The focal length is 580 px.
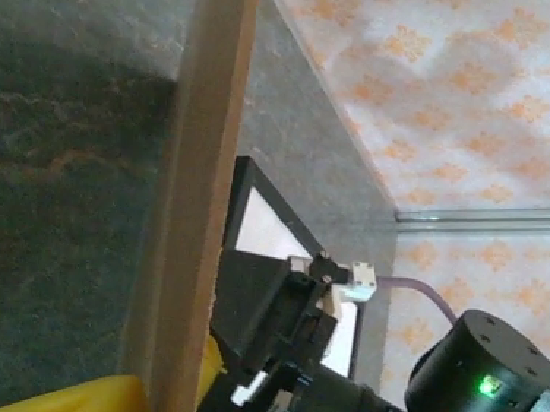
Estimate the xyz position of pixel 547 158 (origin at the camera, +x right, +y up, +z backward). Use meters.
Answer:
(0.385, 0.067, -0.774)

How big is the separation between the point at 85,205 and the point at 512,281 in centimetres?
74.8

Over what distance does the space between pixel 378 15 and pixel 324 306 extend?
1.231 feet

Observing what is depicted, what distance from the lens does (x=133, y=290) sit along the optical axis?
1.222 feet

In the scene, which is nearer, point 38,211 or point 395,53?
point 38,211

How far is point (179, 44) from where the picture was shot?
0.423 metres

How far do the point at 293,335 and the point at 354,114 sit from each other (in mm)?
528

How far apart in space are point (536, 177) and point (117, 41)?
668 millimetres

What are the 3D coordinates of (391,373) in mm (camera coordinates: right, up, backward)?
(188, -270, -912)

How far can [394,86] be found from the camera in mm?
703

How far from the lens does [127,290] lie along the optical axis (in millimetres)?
369

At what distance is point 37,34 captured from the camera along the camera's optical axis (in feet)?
1.028

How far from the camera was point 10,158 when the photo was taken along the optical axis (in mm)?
297

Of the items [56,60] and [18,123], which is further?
[56,60]

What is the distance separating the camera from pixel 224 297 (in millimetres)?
274

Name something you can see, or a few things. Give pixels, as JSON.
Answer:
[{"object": "edge-on board", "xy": [211, 146]}]

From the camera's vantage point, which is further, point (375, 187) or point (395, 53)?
point (375, 187)

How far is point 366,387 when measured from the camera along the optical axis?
0.320 m
